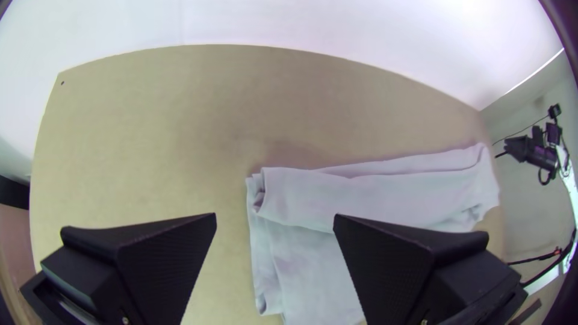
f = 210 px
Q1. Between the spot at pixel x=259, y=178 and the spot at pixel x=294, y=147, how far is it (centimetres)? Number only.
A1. 5.2

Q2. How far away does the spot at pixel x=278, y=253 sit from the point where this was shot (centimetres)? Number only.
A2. 18.1

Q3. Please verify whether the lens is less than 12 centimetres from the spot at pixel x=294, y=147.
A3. no

